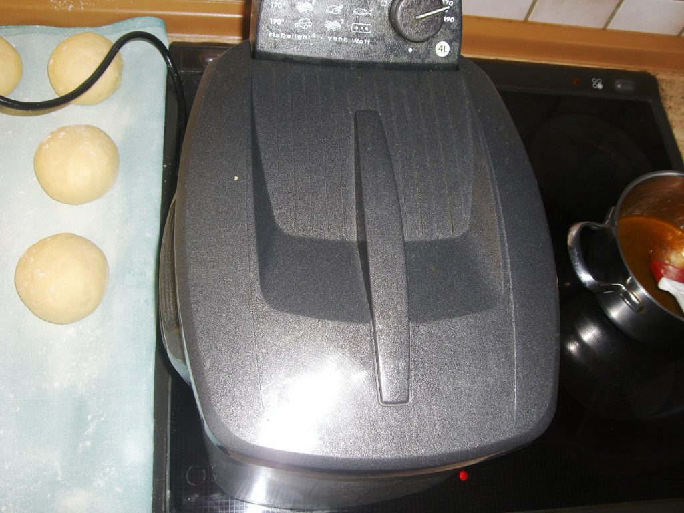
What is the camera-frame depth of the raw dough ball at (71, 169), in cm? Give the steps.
Edges: (33, 165), (119, 165)
Actual size parallel to the image plane ≈ 7.9 cm
Size in the image = 119 − 33 = 86 px
Focal length ≈ 750 px
Depth = focal length × actual size ÷ size in the image = 750 × 7.9 ÷ 86 = 68.9 cm
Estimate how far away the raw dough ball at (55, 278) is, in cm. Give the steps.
Edges: (14, 278), (108, 278)
Actual size parallel to the image plane ≈ 8.1 cm
Size in the image = 108 − 14 = 94 px
Depth = focal length × actual size ÷ size in the image = 750 × 8.1 ÷ 94 = 64.6 cm
